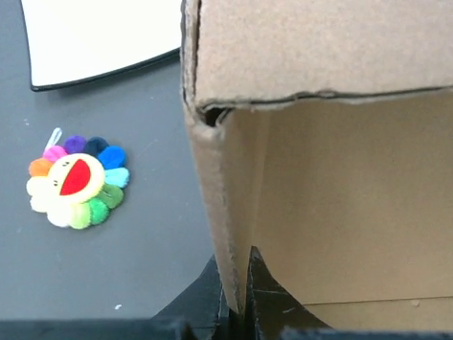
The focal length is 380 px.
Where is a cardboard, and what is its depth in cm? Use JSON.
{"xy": [353, 86], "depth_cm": 5.4}
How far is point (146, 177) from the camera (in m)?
0.276
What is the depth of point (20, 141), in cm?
30.6
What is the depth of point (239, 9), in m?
0.061
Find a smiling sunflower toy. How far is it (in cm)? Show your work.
Location: (79, 178)
Edges: (30, 176), (125, 187)
Size in the image = √((125 − 30)² + (187 − 176)²) = 96 px
True size ≈ 6.7 cm
Depth = focal length × true size ÷ size in the image = 380 × 6.7 ÷ 96 = 26.5 cm
